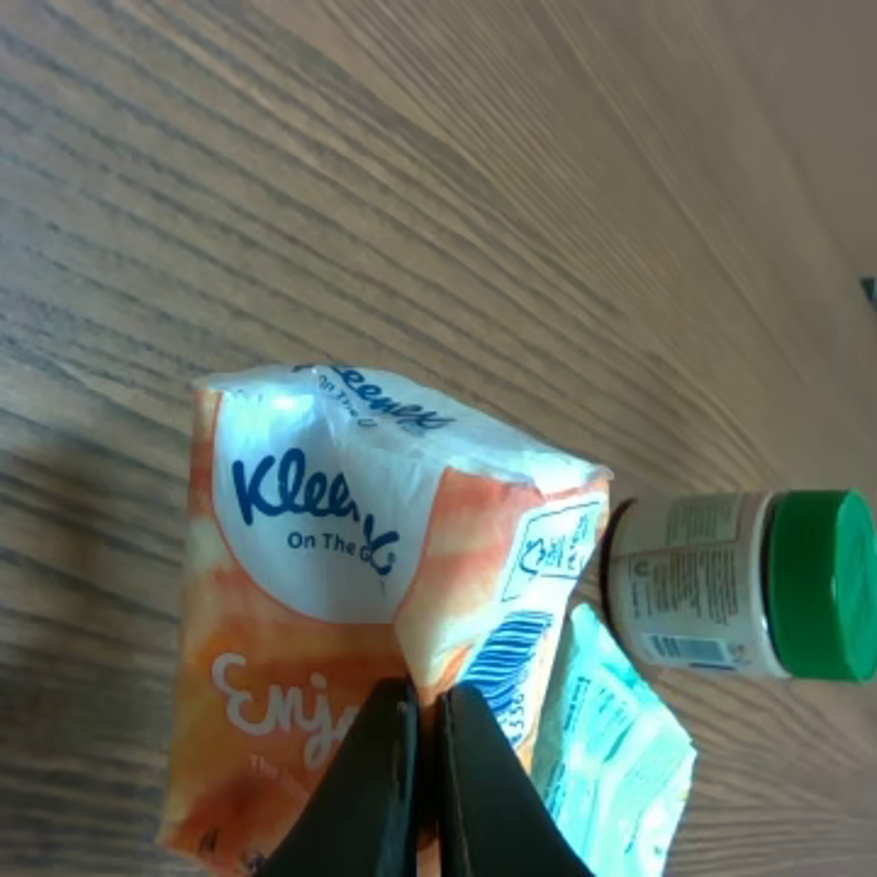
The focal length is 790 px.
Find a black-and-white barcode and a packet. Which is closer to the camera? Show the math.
Black-and-white barcode: at (705, 654), depth ≈ 27.8 cm
Packet: at (398, 524), depth ≈ 9.2 cm
Compare the depths: 9.2 < 27.8
Answer: packet
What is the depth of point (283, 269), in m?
0.196
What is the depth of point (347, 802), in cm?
6.4
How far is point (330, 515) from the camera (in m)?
0.096
